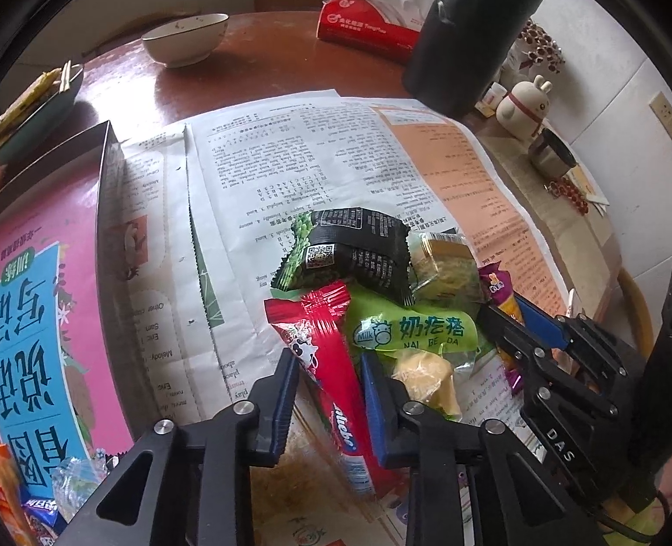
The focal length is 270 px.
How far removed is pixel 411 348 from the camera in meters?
0.12

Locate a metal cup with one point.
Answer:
(551, 154)

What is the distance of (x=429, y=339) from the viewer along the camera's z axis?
4.96 inches

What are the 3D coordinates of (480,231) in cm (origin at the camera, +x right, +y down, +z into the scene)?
(11.5, -3.4, 19.1)

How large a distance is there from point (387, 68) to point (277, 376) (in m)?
0.40

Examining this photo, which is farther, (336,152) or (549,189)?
(549,189)

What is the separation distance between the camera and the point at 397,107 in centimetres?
24.2

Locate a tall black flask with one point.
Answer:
(463, 45)

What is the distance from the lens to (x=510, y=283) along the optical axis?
0.495 feet

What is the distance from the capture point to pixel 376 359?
105 millimetres

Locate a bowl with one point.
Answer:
(184, 38)

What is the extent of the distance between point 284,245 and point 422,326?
8.6cm

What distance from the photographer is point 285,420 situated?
0.247 ft

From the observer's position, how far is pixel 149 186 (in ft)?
0.48

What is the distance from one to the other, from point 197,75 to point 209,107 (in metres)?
0.09

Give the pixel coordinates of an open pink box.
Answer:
[45, 293]

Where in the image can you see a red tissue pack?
[363, 25]

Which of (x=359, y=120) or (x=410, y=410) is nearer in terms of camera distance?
(x=410, y=410)

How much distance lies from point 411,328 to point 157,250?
0.477 ft

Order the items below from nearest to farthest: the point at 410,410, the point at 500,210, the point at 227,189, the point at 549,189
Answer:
the point at 410,410, the point at 227,189, the point at 500,210, the point at 549,189

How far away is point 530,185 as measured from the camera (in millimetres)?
258

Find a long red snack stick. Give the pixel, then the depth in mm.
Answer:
(329,363), 102 mm

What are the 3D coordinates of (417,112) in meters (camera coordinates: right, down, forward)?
(0.087, -0.172, 0.241)
